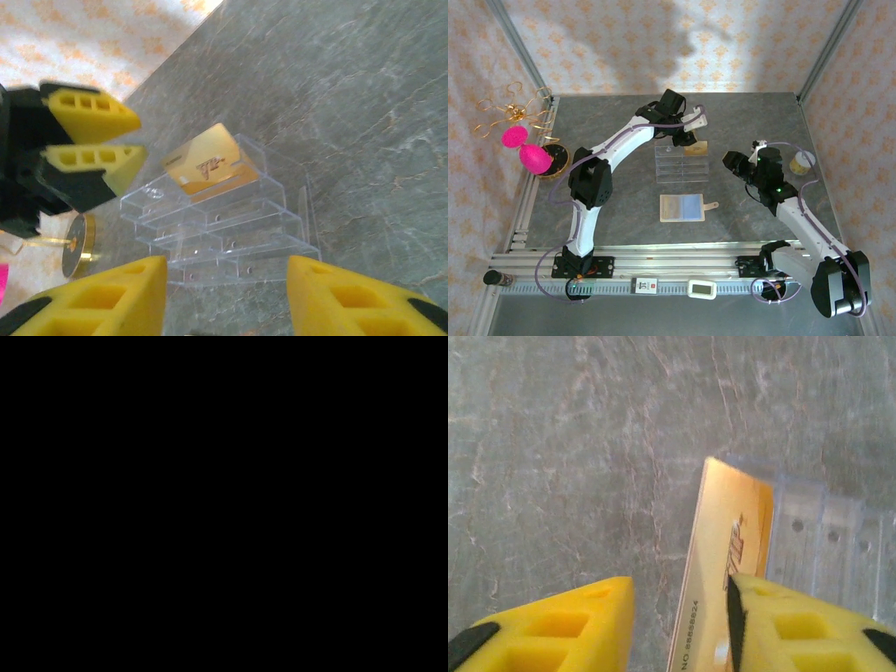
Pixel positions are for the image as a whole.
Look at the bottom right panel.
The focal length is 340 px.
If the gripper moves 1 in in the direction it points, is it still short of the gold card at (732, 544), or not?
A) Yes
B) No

A

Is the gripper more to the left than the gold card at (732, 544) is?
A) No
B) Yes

B

